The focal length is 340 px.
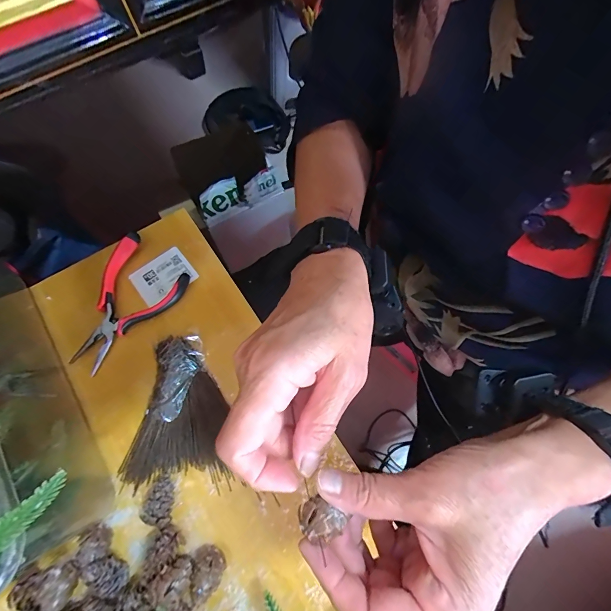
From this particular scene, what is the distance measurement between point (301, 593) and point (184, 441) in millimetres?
149

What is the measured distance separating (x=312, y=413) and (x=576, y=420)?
0.493 ft

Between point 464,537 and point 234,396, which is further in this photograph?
point 234,396

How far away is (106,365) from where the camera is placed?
0.33m

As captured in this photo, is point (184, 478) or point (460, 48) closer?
point (460, 48)

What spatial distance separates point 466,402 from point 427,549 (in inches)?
10.82

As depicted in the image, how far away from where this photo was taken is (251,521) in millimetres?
278

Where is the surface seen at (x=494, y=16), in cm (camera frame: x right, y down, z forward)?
(9.1, -13.9, 16.3)

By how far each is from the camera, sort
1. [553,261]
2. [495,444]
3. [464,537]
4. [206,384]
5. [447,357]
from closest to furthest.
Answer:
[464,537]
[495,444]
[553,261]
[206,384]
[447,357]

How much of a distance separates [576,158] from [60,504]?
1.346ft

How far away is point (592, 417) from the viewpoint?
0.622ft

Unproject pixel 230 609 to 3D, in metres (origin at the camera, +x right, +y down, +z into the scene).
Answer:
(-0.056, 0.229, 0.255)

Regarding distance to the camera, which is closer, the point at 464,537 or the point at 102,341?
the point at 464,537

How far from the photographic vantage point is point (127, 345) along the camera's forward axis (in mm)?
338

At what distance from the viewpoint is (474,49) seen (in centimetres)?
17.6

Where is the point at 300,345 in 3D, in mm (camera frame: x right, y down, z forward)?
(-2, 20, 170)

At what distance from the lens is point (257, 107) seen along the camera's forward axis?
1102mm

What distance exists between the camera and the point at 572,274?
0.21 m

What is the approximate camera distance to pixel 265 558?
0.878 ft

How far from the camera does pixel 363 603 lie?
0.508 ft

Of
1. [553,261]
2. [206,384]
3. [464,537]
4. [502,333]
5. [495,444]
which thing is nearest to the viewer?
[464,537]

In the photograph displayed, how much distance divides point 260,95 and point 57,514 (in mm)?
1213

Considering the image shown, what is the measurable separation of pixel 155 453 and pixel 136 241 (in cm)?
21.5
